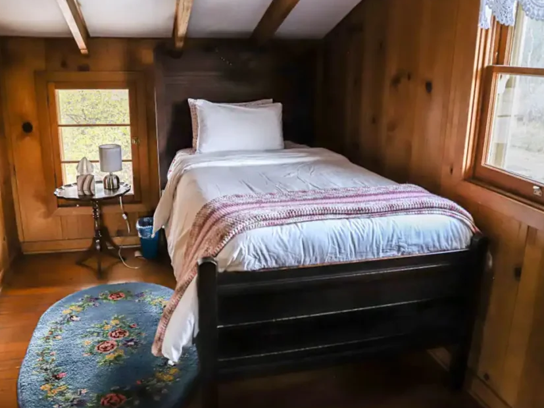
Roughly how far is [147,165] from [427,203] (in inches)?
89.8

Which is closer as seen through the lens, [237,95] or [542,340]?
[542,340]

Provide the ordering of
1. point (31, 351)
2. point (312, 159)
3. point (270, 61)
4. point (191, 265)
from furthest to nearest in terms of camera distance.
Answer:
1. point (270, 61)
2. point (312, 159)
3. point (31, 351)
4. point (191, 265)

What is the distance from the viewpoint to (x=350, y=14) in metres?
3.24

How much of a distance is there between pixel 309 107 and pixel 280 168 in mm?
1125

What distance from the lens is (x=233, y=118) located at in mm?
3206

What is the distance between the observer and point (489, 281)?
2.06 m

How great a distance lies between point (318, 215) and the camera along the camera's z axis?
5.96ft

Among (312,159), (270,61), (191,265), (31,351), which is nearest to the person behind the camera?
(191,265)

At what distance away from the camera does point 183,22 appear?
111 inches

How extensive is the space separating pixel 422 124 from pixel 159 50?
1.81m

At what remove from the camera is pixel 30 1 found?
8.93ft

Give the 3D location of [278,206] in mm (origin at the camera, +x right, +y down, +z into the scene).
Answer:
(24, 11, 1876)

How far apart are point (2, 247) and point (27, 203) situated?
1.49 ft

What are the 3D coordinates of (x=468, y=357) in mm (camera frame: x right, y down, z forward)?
(844, 657, 2155)

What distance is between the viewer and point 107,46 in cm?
337

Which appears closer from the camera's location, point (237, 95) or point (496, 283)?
point (496, 283)

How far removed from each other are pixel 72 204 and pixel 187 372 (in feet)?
6.23

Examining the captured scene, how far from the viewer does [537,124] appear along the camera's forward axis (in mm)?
1915

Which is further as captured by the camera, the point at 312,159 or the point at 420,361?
the point at 312,159

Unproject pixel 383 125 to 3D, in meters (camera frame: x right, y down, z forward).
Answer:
(0.65, -0.46, 2.92)

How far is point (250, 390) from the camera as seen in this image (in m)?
2.15

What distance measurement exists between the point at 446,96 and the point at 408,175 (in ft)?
1.70
